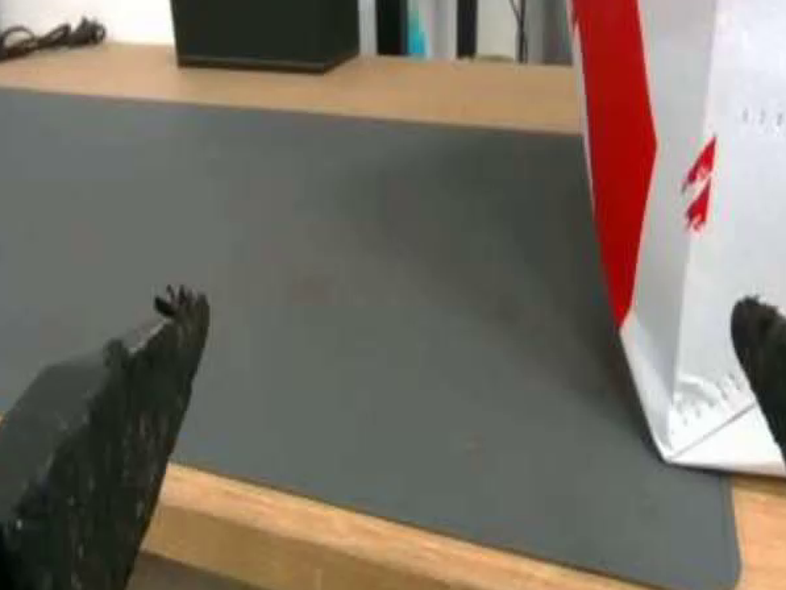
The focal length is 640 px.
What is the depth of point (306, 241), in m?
0.395
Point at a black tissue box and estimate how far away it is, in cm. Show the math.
Location: (245, 11)
Endpoints: (173, 13), (357, 13)
Apparent size = 357 - 173 = 184 px
Physical size ≈ 22.8 cm
Depth = focal length * physical size / apparent size = 640 * 22.8 / 184 = 79.3 cm
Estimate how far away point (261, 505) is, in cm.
23.4
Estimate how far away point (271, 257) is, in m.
0.380
